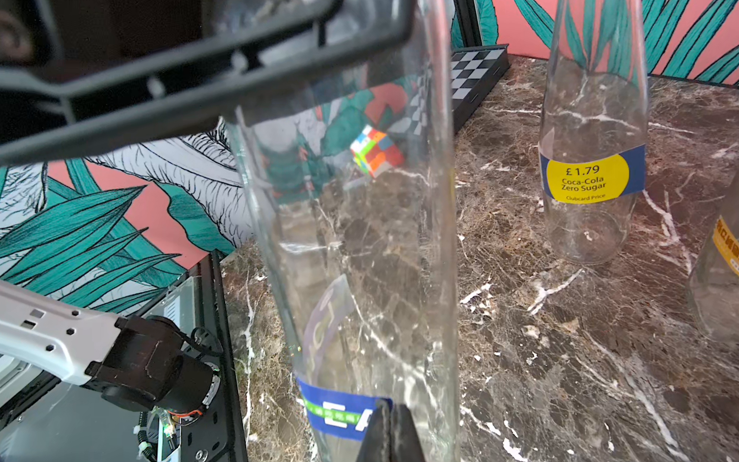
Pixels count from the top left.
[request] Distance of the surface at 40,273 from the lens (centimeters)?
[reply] ~57.7 cm
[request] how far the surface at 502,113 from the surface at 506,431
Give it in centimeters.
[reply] ~45.2 cm
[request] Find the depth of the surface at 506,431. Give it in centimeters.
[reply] ~26.2 cm
